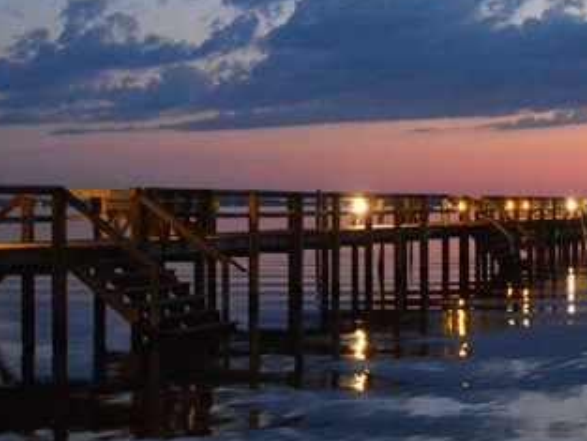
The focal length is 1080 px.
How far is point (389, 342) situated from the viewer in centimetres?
1911

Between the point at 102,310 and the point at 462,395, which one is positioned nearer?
the point at 462,395

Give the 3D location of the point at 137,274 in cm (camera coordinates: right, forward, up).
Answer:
(-253, 1830, -89)

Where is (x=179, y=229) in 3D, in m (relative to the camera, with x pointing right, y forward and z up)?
(-1.91, 18.77, -0.16)

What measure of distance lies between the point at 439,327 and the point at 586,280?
13.8 meters

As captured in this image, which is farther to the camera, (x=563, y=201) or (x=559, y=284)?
(x=563, y=201)

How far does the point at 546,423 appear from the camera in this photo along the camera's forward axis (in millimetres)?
11161

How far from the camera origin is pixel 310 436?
428 inches

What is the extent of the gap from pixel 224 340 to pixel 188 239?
1.91 meters

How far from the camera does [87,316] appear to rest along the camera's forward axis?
25.3 metres

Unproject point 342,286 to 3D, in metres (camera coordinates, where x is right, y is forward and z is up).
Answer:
(1.59, 35.14, -2.13)

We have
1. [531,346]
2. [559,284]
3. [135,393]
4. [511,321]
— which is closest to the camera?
[135,393]

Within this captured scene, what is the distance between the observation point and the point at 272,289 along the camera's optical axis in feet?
105

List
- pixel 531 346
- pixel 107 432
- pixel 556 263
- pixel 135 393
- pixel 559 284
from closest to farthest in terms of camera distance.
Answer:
pixel 107 432, pixel 135 393, pixel 531 346, pixel 559 284, pixel 556 263

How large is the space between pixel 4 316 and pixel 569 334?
44.1 ft

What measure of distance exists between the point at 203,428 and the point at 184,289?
7.86 meters

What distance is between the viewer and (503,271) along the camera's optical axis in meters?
37.7

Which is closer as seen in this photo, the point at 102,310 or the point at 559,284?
the point at 102,310

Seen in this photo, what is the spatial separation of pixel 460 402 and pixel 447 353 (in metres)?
4.49

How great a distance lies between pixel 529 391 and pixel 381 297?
14.6 meters

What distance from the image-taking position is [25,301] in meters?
17.8

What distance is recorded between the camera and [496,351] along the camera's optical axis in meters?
17.0

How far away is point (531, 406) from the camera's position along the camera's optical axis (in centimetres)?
1215
